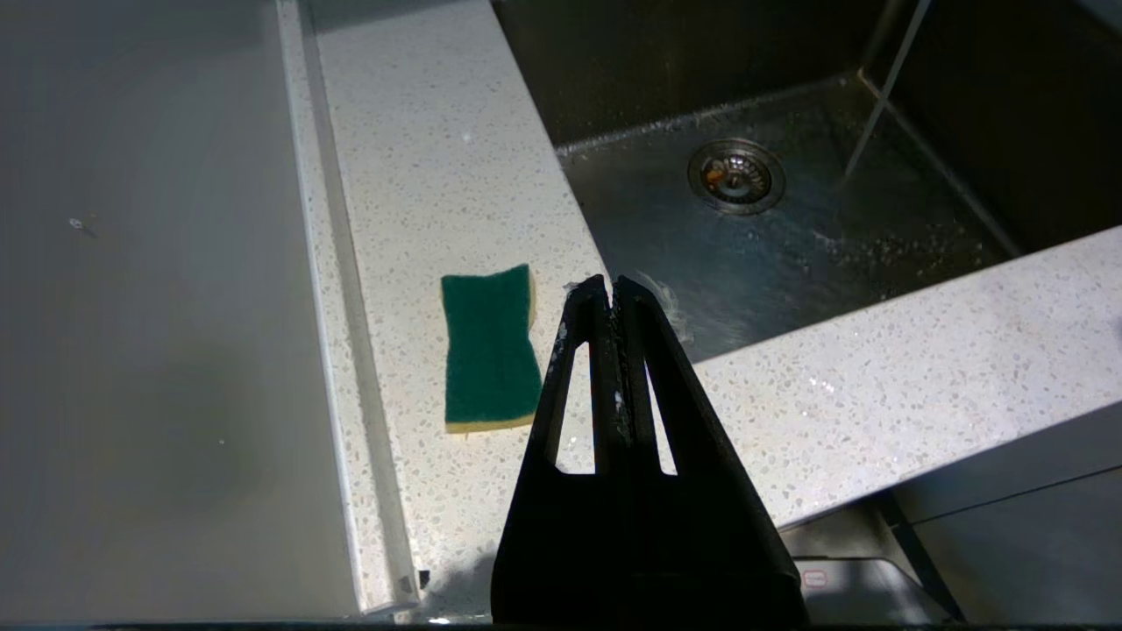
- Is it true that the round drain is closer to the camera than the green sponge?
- no
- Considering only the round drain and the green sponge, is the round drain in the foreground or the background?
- the background
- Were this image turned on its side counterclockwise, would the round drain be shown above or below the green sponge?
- above
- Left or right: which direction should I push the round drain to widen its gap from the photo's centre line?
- right
